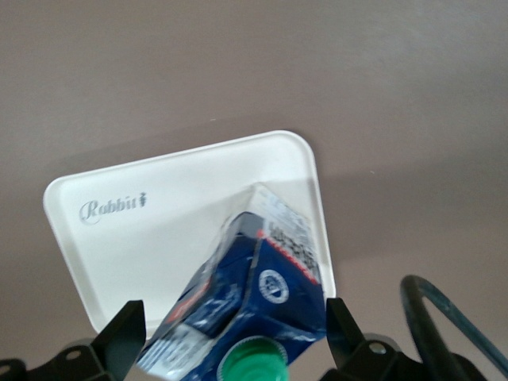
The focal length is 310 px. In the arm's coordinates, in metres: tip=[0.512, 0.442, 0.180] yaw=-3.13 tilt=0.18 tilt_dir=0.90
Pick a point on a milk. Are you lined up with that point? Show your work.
Milk: pixel (254, 294)
Spot straight below the gripper: (235, 303)
Error right in the picture ≈ 0.011 m
Error up in the picture ≈ 0.016 m
Picture right, in the arm's axes = (cos(yaw), sin(yaw)) = (cos(-3.13), sin(-3.13)) = (-1.000, -0.012)
Picture up, in the arm's axes = (-sin(yaw), cos(yaw)) = (0.012, -1.000)
Move = error right × picture right + error up × picture up = 0.011 × (-1.000, -0.012) + 0.016 × (0.012, -1.000) = (-0.011, -0.016) m
Goal = tip + move = (0.512, 0.442) + (-0.011, -0.016) = (0.501, 0.426) m
Distance to move = √((-0.011)² + (-0.016)²) = 0.019 m
Lined up (within 0.02 m)? 0.019 < 0.02, so yes
